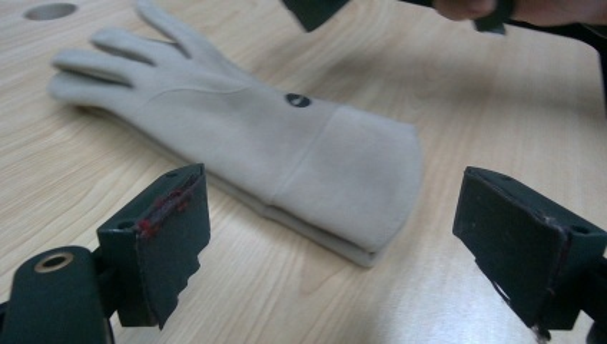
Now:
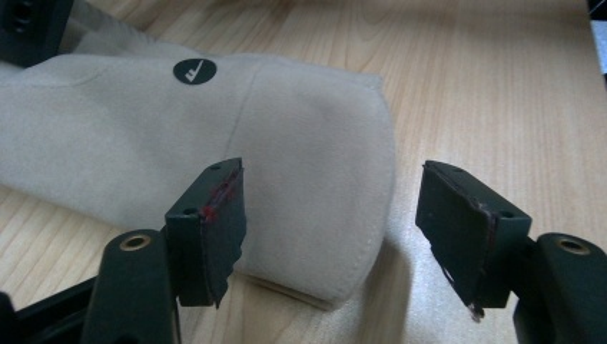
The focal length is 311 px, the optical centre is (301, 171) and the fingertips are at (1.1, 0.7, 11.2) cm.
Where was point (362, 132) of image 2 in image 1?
[400, 151]
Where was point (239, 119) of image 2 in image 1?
[321, 131]
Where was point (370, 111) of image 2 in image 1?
[406, 140]
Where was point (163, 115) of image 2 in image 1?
[274, 122]
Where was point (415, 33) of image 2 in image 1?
[453, 109]
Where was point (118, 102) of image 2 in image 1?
[246, 110]
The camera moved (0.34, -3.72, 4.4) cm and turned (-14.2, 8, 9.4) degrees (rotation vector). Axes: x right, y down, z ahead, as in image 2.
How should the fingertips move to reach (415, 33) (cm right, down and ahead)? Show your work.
Match in image 1: (453, 109)
Lens distortion: small
With the camera's turn undone = (453, 109) rotated by (14.2, -8, -9.4) degrees = (395, 7)
Shift in y = 7 - 33 = -26 px
Pixels from centre = 7 - 171 = -164 px
Depth = (focal length * move down - pixels from centre * move ahead) / shift = (311 * (-3.72) - (-164) * 4.4) / (-26) = (-1156.92 - (-721.6)) / (-26) = -435.32 / (-26) = 16.7 cm
Right of the camera = (x - centre x) * depth / focal length = (415 - 301) * 16.7 / 311 = 6.1 cm
Down from the camera = (y - centre y) * depth / focal length = (33 - 171) * 16.7 / 311 = -7.4 cm
From the fingertips = (right, down, depth) - fingertips = (6.1, -7.4, 16.7) - (1.1, 0.7, 11.2) = (5.0, -8.1, 5.5) cm
Between the fingers? no
